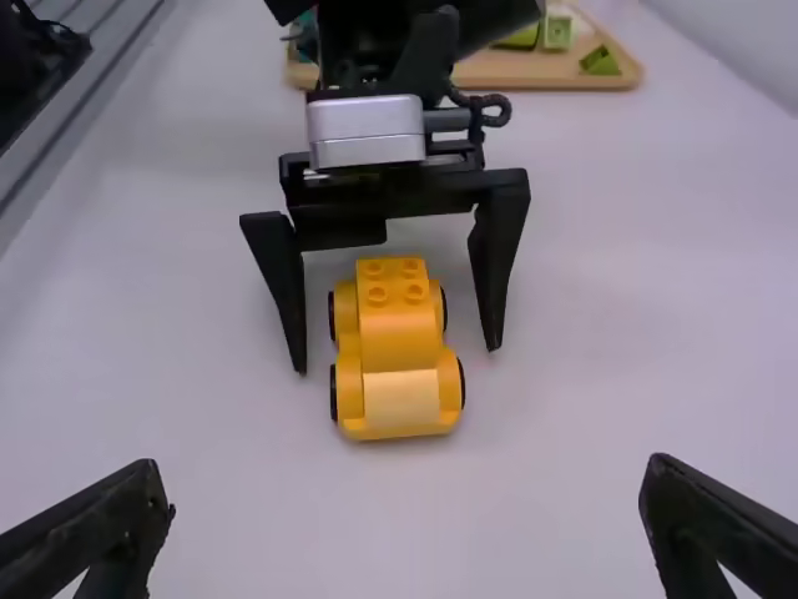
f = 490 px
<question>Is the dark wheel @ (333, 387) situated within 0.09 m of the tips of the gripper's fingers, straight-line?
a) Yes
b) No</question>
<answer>b</answer>
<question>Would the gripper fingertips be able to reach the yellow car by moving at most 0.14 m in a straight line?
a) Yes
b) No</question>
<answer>a</answer>
